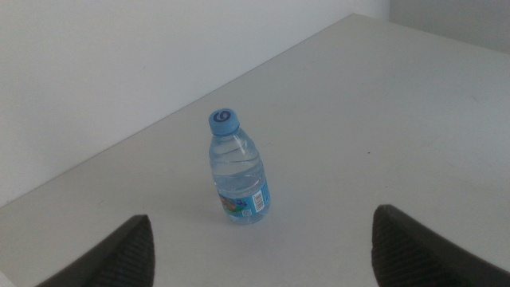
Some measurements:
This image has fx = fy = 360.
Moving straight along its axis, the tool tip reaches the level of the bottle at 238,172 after 274 millimetres.
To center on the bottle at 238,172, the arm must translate left.
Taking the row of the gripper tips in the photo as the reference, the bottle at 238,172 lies above it.
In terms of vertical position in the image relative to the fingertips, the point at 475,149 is further up.
